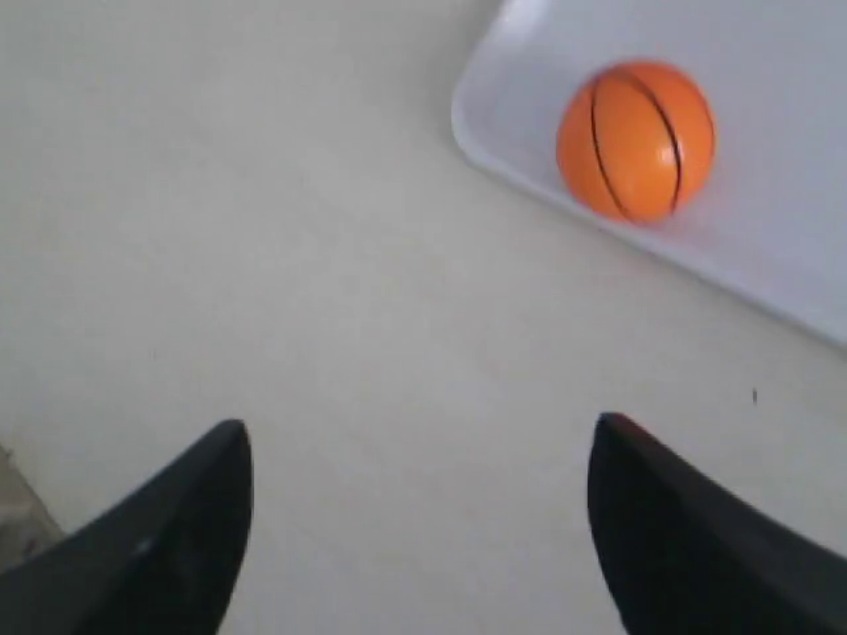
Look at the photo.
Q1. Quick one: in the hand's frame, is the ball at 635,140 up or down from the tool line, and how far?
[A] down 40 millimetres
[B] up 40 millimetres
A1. B

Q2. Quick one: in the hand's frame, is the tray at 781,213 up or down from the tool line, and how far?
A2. Up 9 millimetres

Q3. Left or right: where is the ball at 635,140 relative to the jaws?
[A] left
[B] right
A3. B

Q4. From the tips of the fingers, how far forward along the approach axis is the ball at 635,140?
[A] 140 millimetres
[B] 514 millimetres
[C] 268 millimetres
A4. A

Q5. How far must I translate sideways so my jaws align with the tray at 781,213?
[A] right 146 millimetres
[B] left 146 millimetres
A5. A

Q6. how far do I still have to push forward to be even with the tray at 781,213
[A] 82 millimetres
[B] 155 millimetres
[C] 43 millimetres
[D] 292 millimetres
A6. B

